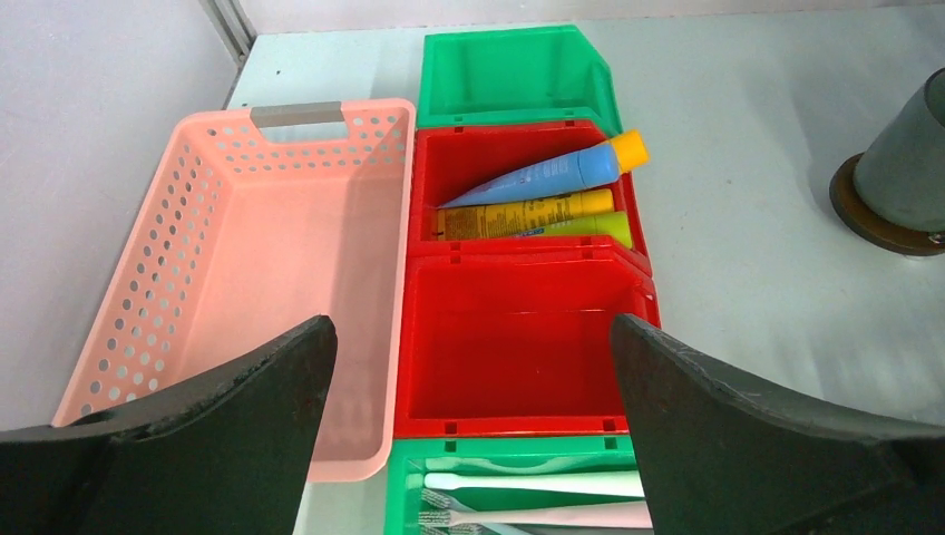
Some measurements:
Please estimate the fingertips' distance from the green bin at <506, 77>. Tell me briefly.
389 mm.
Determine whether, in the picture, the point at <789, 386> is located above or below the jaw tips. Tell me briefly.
The point at <789, 386> appears below the jaw tips in the picture.
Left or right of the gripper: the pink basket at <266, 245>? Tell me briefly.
That's left.
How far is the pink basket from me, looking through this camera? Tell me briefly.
436 mm or so.
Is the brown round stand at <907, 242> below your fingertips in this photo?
No.
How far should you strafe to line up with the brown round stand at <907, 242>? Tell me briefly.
Approximately 331 mm to the right.
